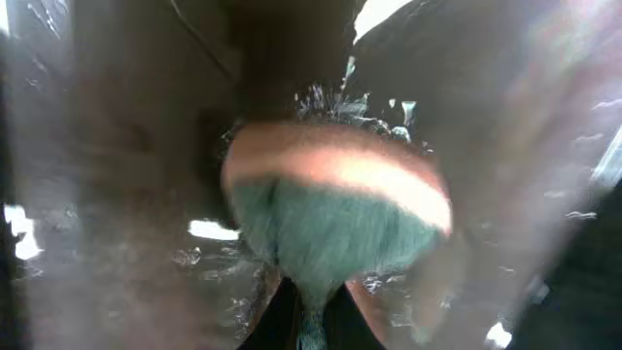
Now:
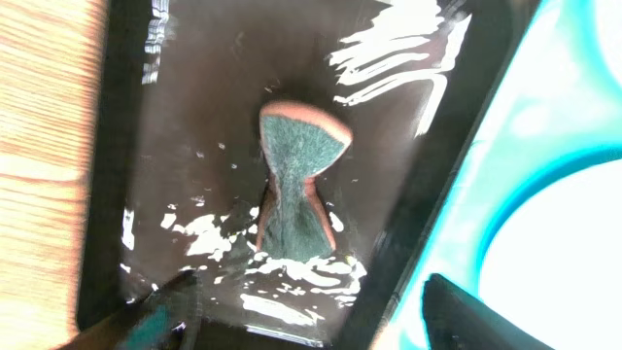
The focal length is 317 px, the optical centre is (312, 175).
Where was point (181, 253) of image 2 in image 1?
out of view
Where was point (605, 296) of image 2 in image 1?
out of view
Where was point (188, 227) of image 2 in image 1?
out of view
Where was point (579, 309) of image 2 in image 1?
out of view
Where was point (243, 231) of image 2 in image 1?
out of view
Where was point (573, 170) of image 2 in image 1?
out of view
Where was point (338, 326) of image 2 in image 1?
out of view
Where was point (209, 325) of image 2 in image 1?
out of view
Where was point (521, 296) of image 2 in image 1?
out of view
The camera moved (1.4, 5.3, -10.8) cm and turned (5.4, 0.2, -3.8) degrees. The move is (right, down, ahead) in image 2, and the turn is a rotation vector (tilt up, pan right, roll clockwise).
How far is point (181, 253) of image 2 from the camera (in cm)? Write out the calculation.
In image 1: out of view, so can't triangulate
Depth by eye ~ 22.7 cm
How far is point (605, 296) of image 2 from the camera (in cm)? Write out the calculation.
In image 1: out of view, so can't triangulate
Depth by eye ~ 25.1 cm
